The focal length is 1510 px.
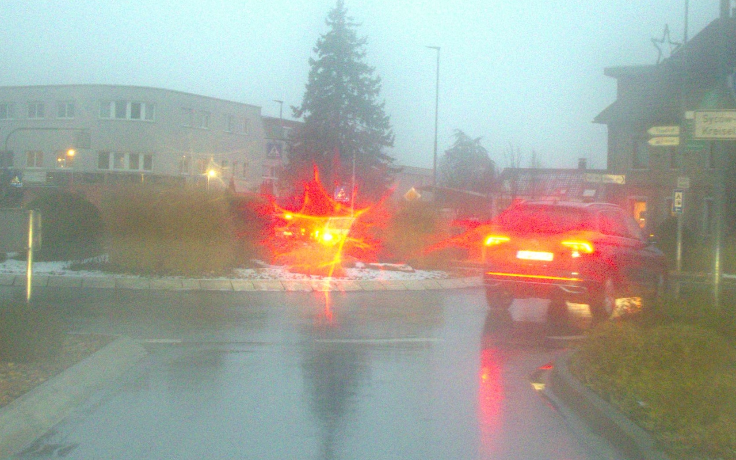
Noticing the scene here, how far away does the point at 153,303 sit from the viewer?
2416cm

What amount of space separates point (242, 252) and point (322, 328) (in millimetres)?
1956

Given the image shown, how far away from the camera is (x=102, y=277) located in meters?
23.3

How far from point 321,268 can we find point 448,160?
128 ft

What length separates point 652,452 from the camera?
9.34m

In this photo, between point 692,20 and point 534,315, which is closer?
point 692,20

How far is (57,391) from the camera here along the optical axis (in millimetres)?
10866

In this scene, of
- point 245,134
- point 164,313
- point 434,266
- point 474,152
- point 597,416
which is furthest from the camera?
point 245,134

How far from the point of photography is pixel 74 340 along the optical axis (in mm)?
13222

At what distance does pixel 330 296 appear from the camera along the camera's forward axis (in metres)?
24.5

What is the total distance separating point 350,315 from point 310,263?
3.62 feet

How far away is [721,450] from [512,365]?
12121 millimetres

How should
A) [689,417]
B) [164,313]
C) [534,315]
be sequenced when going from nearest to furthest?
[689,417], [534,315], [164,313]

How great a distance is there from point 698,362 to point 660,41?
3.87 m

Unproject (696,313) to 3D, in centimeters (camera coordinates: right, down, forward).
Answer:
(324, 82, 1491)

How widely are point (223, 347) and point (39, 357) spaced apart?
40.3 feet

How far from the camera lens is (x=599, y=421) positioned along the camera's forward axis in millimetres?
10945

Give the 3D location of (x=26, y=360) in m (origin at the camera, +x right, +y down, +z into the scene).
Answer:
(-2.80, 1.07, 12.43)

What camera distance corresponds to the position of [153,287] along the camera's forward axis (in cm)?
2329

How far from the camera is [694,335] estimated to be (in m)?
13.0

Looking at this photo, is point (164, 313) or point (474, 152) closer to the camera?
point (164, 313)

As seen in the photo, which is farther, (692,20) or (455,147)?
(455,147)

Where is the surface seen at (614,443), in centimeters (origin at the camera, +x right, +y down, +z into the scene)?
(165, 142, 1012)
